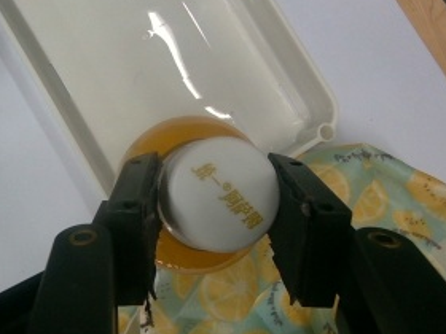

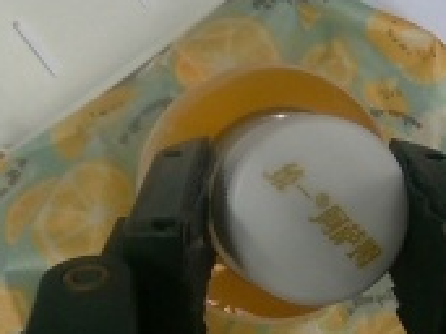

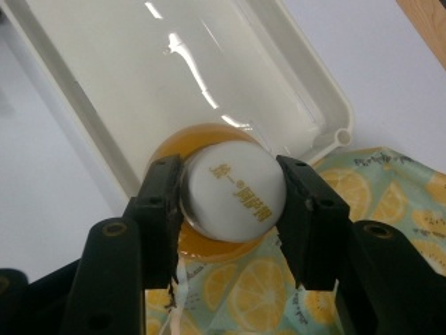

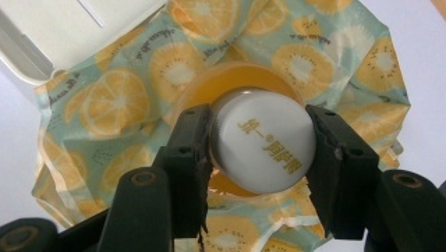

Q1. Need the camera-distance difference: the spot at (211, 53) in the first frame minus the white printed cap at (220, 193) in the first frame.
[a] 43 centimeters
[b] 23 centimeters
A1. [b] 23 centimeters

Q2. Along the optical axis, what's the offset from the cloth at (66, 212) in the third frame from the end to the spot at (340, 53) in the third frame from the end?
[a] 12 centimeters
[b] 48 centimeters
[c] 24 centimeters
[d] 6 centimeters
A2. [d] 6 centimeters

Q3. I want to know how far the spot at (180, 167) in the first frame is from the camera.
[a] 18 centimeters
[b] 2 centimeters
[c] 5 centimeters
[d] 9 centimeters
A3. [d] 9 centimeters

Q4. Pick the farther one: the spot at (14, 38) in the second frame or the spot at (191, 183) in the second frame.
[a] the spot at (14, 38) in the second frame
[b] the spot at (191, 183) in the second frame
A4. [a] the spot at (14, 38) in the second frame

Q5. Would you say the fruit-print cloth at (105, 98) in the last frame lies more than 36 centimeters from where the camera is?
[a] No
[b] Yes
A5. [a] No

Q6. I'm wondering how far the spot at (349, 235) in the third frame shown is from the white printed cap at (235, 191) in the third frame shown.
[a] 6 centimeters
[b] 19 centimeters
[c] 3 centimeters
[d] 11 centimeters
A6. [c] 3 centimeters

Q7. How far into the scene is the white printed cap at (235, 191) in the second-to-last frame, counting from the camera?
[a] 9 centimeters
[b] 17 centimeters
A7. [a] 9 centimeters

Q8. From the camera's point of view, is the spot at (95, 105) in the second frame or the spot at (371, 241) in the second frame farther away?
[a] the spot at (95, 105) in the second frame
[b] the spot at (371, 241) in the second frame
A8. [a] the spot at (95, 105) in the second frame

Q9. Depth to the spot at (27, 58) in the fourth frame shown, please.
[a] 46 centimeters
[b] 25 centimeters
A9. [b] 25 centimeters

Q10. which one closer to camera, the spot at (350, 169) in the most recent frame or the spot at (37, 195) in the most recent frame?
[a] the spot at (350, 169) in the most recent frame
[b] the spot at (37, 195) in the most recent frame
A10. [a] the spot at (350, 169) in the most recent frame

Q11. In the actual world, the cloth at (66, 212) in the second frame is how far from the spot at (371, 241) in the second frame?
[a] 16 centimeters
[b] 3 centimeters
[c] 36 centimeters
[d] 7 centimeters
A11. [a] 16 centimeters

